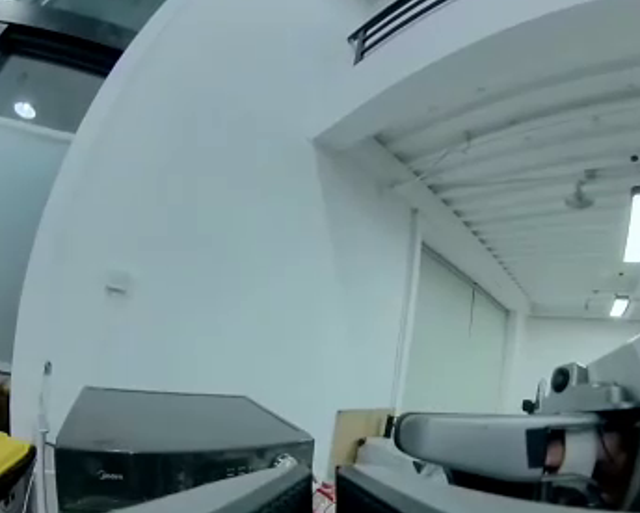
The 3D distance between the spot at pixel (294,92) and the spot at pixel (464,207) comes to 1.9 m.
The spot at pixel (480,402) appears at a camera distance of 3.5 m.
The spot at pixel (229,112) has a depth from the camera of 1.5 m.
